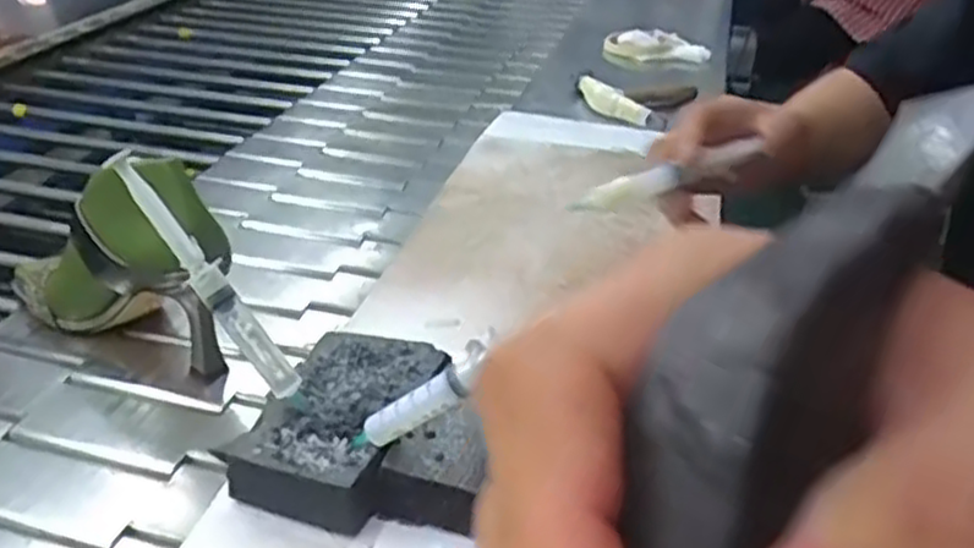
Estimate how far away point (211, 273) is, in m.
0.455
